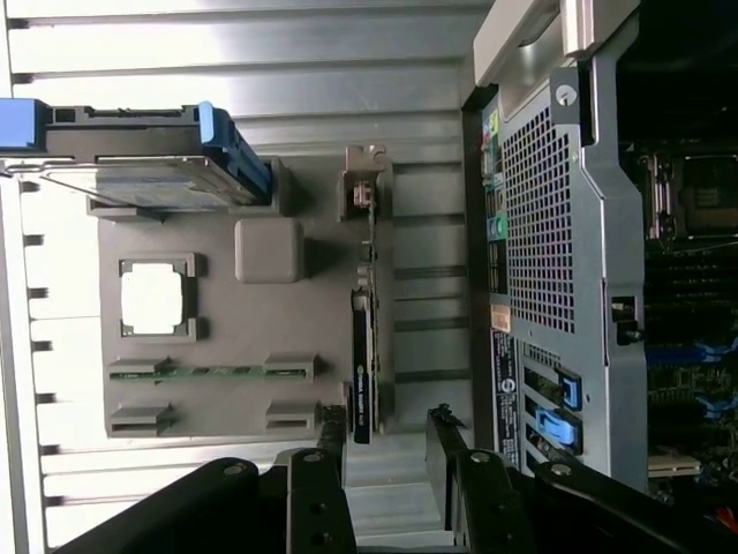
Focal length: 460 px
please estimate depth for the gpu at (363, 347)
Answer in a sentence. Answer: The estimated depth of the gpu at (363, 347) from the camera is 26.6 centimeters.
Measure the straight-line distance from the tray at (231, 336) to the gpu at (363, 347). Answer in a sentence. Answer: Taking depth into account, the tray at (231, 336) and the gpu at (363, 347) are 12.4 centimeters apart.
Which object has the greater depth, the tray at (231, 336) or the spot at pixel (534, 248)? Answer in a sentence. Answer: As for the tray at (231, 336) and the spot at pixel (534, 248), the farther away is the tray at (231, 336).
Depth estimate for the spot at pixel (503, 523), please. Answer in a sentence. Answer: The spot at pixel (503, 523) has a depth from the camera of 7.9 centimeters.
